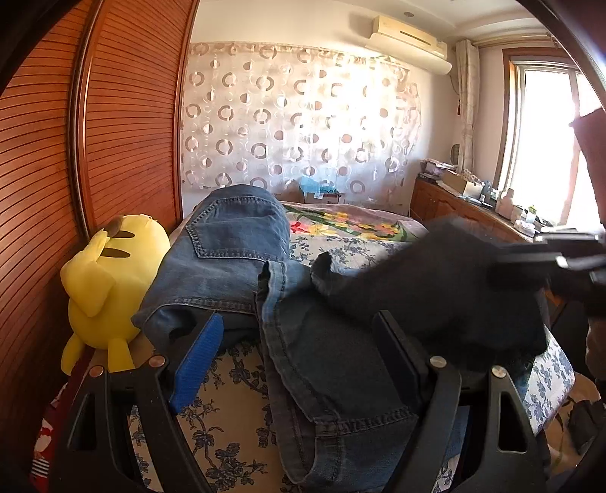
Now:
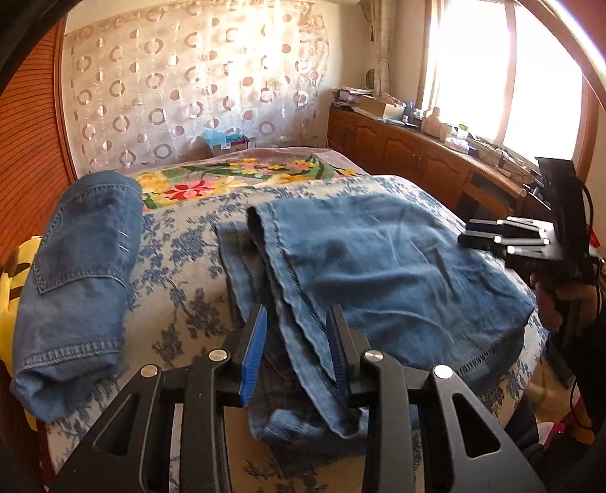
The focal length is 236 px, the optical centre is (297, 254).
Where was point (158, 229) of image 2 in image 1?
[295, 248]
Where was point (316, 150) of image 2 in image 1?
[401, 217]
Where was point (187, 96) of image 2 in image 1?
[290, 139]
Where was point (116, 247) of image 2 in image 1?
[280, 248]
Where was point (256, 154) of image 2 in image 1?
[348, 210]
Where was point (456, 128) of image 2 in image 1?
[526, 211]
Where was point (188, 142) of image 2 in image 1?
[284, 183]
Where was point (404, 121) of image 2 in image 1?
[481, 201]
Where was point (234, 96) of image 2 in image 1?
[332, 150]
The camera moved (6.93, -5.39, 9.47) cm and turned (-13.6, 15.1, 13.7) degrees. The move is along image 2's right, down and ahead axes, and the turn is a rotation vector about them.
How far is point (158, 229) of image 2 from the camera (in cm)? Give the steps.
Same point in image 1: (295, 248)
Lens distortion: too large to triangulate
Estimated depth ≈ 27.9 cm
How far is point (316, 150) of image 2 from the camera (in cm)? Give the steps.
Same point in image 1: (401, 217)
Lens distortion: too large to triangulate
Estimated depth ≈ 137.7 cm
